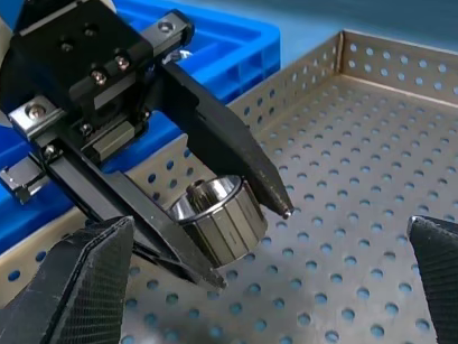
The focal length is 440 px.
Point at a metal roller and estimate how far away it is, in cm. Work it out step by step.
Position in the image: (218, 212)
Edge pixels: (194, 182), (252, 249)
Apparent size = sqrt((252 - 194)**2 + (249 - 182)**2) = 89 px
Real size ~ 3.4 cm
Distance from the camera = focal length * real size / apparent size = 440 * 3.4 / 89 = 16.8 cm
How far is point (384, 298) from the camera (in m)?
0.206
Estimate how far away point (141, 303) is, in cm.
21.7
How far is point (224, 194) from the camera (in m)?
0.163
